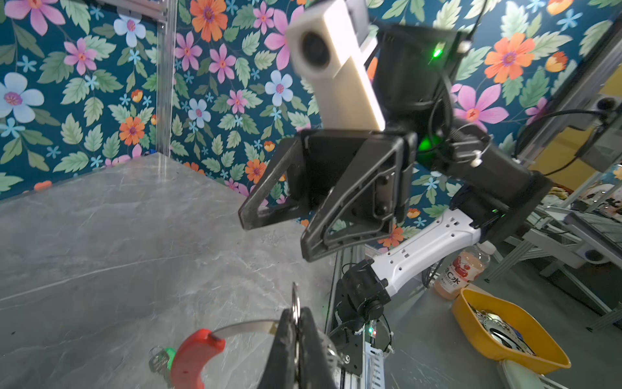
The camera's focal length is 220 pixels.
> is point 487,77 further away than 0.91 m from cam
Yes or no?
No.
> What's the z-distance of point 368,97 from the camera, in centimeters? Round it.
Roughly 14 cm from the viewpoint.
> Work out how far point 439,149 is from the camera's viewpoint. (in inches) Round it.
It's 9 in away.
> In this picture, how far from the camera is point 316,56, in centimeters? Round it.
It's roughly 13 cm from the lens.
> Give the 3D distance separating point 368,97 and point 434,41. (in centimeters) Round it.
I'd say 9 cm.
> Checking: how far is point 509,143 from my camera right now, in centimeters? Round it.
54 cm or so.
